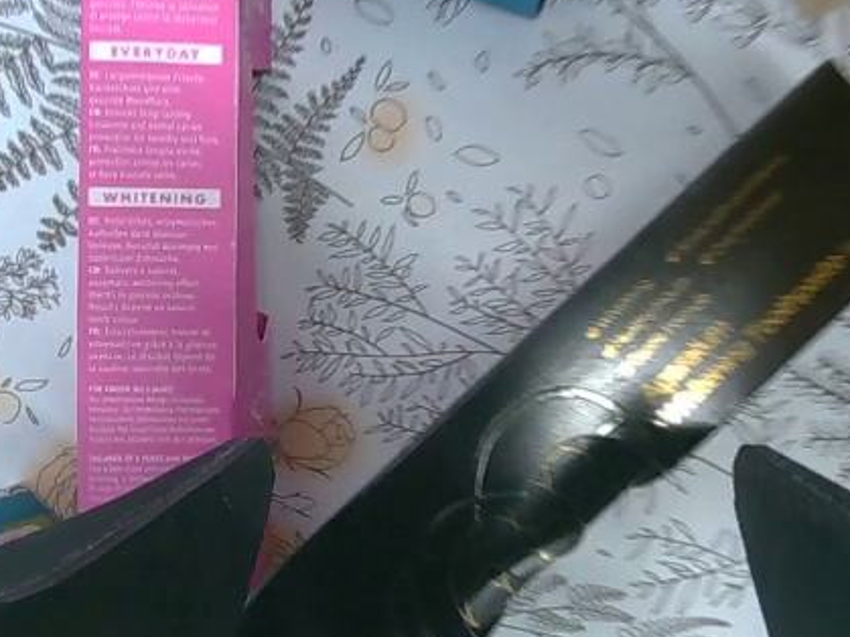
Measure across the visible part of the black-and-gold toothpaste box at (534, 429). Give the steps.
Real span ~ 3.5 cm
Opposite edges: (485, 376), (605, 505)
Span in the image = sqrt((605 - 485)**2 + (505 - 376)**2) = 176 px
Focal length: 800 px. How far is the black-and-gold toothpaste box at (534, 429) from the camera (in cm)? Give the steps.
Depth = focal length * real span / span in the image = 800 * 3.5 / 176 = 15.9 cm
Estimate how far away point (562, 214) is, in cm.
20.5
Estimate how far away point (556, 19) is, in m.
0.204
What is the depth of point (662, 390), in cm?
15.6
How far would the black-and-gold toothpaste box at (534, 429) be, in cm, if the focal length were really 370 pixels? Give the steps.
Depth = focal length * real span / span in the image = 370 * 3.5 / 176 = 7.4 cm
